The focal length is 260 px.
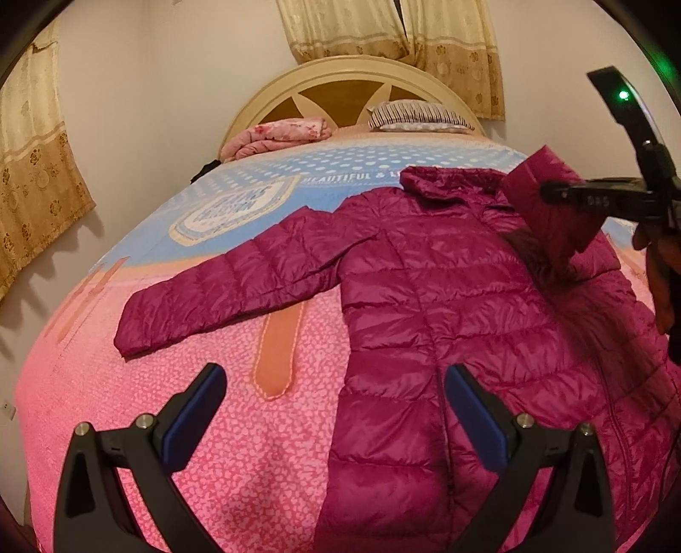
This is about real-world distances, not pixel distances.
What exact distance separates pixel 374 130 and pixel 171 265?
1346mm

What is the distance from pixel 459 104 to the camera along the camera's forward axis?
128.3cm

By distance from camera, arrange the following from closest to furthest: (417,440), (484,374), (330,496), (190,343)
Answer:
(330,496)
(417,440)
(484,374)
(190,343)

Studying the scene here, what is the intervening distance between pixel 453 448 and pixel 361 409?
67 mm

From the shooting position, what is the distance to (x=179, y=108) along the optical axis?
1443 millimetres

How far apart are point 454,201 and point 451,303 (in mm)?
227

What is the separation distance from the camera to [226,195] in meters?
0.66

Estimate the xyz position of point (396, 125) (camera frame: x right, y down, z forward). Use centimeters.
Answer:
(35.3, -91.5, 121.4)

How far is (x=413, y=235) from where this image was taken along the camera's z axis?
0.31 m

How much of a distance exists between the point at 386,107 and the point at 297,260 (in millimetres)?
1456

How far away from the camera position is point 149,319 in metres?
0.26

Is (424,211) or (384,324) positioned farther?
(424,211)

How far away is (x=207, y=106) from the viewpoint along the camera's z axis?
145.7 centimetres

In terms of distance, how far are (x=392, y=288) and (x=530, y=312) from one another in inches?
5.39

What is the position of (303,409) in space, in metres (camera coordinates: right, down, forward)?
(-0.022, 0.090, 0.179)

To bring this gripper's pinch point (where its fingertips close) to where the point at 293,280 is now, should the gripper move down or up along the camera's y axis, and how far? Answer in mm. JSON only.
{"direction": "up", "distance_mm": 44}

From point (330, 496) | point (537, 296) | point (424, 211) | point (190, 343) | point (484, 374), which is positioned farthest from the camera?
point (424, 211)

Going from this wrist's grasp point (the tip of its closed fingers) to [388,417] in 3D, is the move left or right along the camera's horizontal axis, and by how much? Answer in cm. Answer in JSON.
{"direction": "right", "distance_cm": 3.6}

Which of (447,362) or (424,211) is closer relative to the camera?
(447,362)

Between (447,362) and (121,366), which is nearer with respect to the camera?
(447,362)

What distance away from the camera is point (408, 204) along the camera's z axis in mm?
369

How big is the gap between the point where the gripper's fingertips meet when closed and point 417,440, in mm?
79

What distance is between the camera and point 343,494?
11.4 cm

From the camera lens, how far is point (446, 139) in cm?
99.7

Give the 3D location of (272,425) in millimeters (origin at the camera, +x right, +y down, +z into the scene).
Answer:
(-45, 101, 171)

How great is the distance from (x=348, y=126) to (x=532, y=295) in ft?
5.64

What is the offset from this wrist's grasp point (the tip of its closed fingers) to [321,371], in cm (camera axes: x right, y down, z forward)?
(-0.8, 3.1, 7.3)
